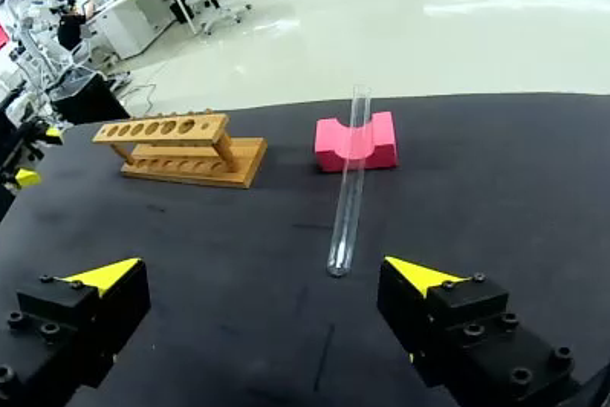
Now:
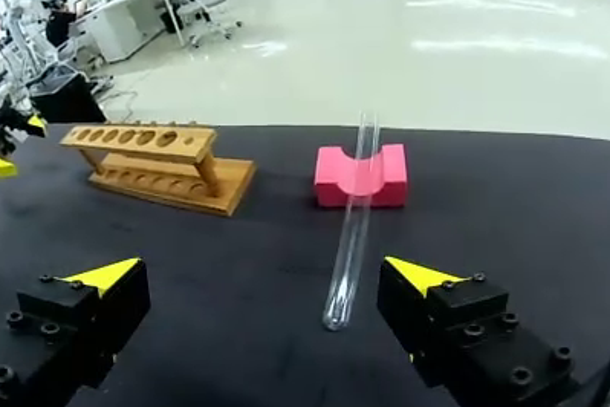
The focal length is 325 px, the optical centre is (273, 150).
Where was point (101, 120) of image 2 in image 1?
[124, 116]
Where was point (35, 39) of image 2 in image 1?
[48, 45]
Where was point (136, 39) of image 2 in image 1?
[149, 32]
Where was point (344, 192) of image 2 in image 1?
[341, 157]
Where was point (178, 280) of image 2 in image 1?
[205, 246]
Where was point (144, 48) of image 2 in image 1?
[157, 40]
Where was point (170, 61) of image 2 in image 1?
[184, 51]
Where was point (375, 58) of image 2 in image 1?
[385, 28]
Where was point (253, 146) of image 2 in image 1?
[263, 124]
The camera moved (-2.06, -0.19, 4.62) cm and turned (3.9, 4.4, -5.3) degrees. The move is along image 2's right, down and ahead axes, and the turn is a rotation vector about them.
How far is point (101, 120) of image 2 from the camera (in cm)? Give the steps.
Same point in image 1: (124, 116)
Lens distortion: too large to triangulate
Depth ≈ 201.8 cm
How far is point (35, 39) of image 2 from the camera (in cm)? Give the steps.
Same point in image 1: (48, 45)
Lens distortion: too large to triangulate
Depth ≈ 265.6 cm
